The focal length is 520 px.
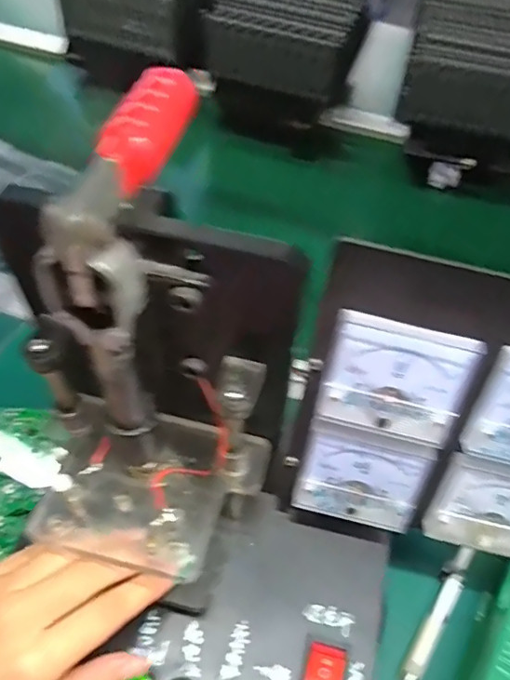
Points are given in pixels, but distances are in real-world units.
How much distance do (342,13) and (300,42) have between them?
87 millimetres

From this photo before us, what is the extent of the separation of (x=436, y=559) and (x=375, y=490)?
4.27 inches

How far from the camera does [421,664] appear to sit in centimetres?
29.8

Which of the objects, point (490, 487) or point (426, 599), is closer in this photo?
point (490, 487)

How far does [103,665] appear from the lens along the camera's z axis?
0.779ft

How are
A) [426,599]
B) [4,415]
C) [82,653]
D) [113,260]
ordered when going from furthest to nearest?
1. [4,415]
2. [426,599]
3. [82,653]
4. [113,260]

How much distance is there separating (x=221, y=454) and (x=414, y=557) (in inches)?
7.86

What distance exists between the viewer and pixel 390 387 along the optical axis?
25.3 centimetres

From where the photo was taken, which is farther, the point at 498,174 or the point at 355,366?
the point at 498,174

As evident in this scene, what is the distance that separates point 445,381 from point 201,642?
0.618 ft

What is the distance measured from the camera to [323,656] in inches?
10.19

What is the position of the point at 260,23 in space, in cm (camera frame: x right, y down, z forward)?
(0.8, -36.1, 65.9)

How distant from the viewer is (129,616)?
0.798 ft

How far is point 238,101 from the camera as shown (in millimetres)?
713

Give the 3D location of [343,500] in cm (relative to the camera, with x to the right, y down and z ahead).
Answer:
(5.0, 9.1, 28.1)

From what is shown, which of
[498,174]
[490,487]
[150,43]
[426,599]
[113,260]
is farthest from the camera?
[150,43]

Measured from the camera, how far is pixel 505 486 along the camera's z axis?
0.861ft

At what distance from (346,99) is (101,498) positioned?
73.4 cm

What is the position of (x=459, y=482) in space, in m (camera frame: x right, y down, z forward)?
(0.109, 0.077, 0.267)

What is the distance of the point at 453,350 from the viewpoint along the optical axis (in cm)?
23.7

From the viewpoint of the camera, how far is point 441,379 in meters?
0.24

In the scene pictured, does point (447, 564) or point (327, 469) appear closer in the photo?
point (327, 469)

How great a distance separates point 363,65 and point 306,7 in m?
0.24
